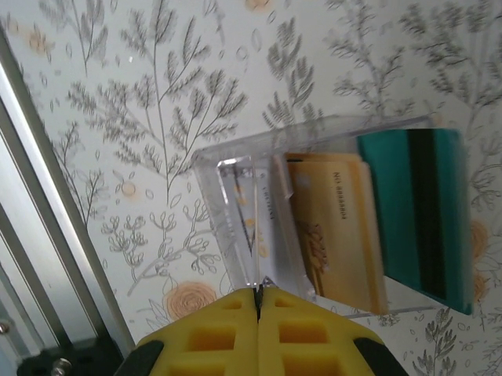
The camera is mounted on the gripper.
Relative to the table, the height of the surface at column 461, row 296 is 0.079 m.
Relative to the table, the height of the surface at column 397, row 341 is 0.000 m.
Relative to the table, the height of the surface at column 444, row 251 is 0.073 m.
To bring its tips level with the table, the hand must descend 0.114 m.
